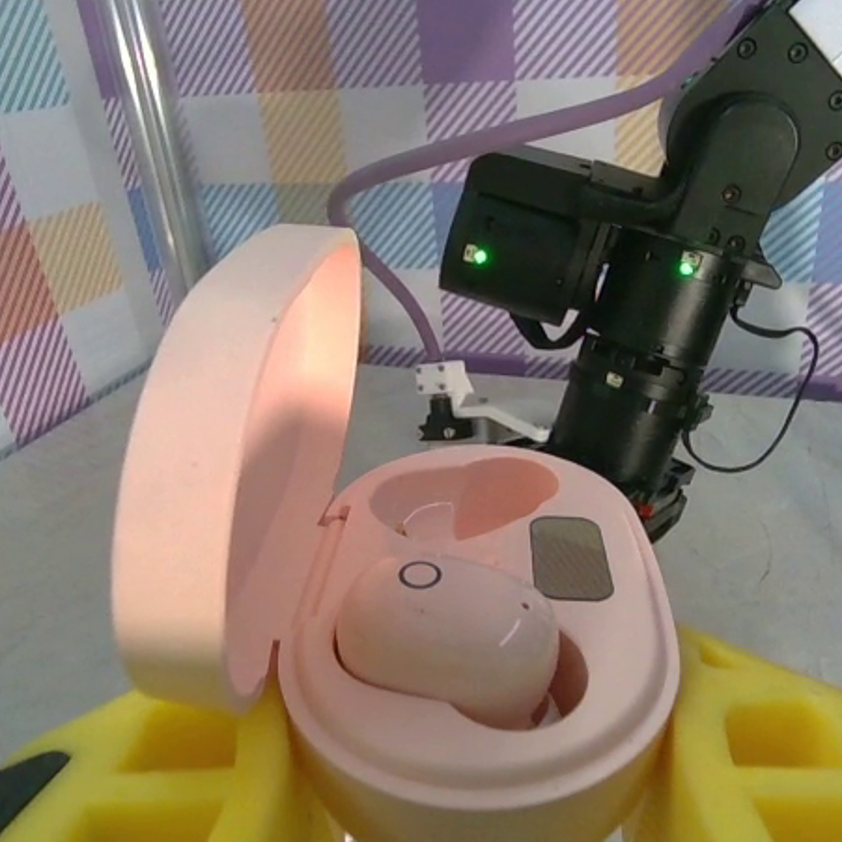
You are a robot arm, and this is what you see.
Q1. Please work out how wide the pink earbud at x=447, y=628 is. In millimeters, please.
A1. 14 millimeters

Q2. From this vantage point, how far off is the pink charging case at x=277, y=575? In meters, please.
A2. 0.078 meters

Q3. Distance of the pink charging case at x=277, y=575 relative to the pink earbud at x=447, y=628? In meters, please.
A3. 0.023 meters

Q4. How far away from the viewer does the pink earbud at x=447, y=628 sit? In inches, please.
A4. 2.5 inches

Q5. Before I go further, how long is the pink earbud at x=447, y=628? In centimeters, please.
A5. 2.0 centimeters

